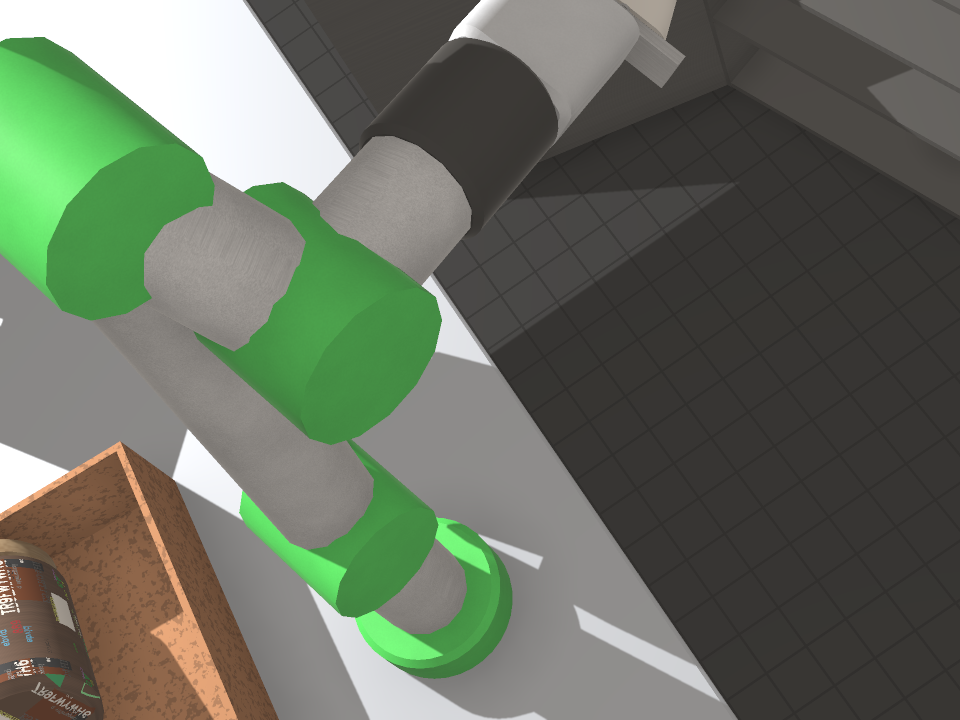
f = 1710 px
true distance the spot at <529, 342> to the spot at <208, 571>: 0.98 m
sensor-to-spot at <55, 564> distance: 1.08 m
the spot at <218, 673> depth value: 0.94 m
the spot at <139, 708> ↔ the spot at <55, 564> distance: 0.12 m
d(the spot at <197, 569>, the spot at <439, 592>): 0.17 m
